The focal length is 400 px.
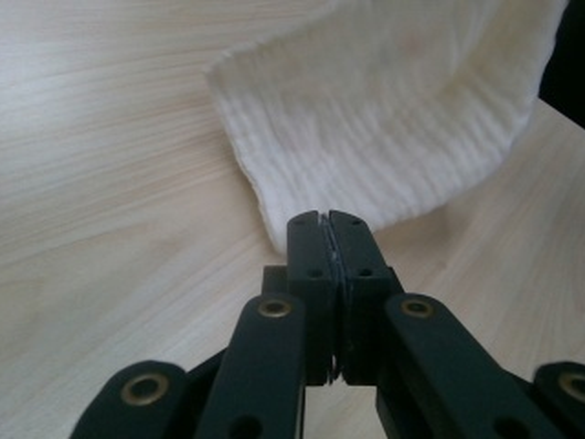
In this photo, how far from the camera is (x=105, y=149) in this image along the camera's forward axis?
195 mm

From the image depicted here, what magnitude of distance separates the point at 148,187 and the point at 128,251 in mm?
38

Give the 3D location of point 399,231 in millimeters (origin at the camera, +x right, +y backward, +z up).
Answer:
(63, -236, -7)

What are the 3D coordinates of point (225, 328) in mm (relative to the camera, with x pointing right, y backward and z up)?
(-27, -159, -44)

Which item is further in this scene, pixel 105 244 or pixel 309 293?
pixel 105 244

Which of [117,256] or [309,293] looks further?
[117,256]

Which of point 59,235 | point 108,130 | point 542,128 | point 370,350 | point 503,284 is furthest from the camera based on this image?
point 542,128

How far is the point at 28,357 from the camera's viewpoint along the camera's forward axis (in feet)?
0.419

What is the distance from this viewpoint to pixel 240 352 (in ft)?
0.196

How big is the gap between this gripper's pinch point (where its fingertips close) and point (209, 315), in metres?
0.070

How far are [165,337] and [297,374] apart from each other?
0.351 feet

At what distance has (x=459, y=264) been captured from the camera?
237 mm

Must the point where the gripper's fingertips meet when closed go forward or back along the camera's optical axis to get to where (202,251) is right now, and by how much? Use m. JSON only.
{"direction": "forward", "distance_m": 0.064}

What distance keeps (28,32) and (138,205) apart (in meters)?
0.143

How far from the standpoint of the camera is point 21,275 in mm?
143

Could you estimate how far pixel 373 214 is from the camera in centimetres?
21.5

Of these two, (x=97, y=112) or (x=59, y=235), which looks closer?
(x=59, y=235)

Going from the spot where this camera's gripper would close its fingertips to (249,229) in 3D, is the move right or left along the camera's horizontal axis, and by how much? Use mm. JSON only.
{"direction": "left", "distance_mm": 29}

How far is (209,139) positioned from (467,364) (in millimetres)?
197

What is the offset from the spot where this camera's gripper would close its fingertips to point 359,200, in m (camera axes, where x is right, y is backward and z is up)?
(0.029, -0.104, 0.018)

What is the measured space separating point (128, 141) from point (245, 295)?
0.103 metres

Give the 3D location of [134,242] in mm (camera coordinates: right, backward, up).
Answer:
(-68, -168, -10)

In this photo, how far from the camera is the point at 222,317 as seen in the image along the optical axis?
0.161m

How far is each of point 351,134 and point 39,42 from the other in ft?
0.622

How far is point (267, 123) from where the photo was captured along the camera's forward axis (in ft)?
0.743

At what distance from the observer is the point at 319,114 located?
22.7 centimetres

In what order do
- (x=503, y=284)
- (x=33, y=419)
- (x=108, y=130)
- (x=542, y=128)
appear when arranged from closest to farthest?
(x=33, y=419), (x=108, y=130), (x=503, y=284), (x=542, y=128)
